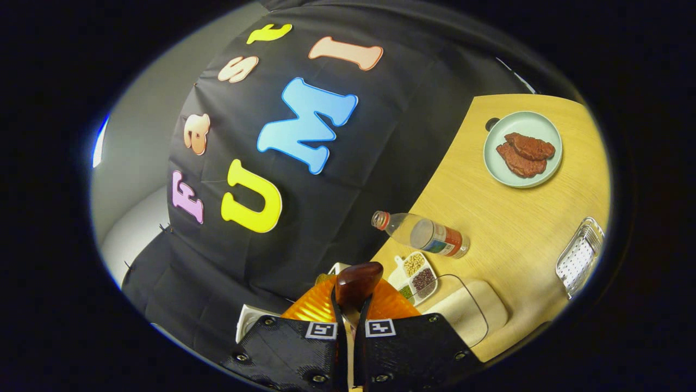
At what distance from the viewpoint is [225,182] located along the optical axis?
64.2cm

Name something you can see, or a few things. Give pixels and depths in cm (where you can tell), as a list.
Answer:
- rice container (467, 312)
- wooden spoon (356, 281): 8.6 cm

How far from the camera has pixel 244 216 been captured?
0.683 metres

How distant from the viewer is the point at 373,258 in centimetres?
61.7

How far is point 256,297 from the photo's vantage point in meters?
0.730

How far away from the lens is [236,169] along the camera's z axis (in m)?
0.616

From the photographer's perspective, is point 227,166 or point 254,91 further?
point 227,166

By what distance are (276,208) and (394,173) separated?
0.482 meters

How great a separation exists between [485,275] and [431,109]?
583 mm

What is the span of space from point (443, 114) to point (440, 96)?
7.9 cm

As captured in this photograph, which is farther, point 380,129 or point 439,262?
point 380,129

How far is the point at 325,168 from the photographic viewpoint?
605 mm

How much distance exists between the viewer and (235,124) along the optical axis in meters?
0.554

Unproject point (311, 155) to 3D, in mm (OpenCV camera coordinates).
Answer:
(-134, -175, 590)

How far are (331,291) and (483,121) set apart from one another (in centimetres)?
56.4

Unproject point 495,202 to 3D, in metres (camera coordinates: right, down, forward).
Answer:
(0.295, 0.008, 0.260)

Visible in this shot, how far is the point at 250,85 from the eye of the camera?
0.489m

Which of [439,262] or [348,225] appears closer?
[439,262]
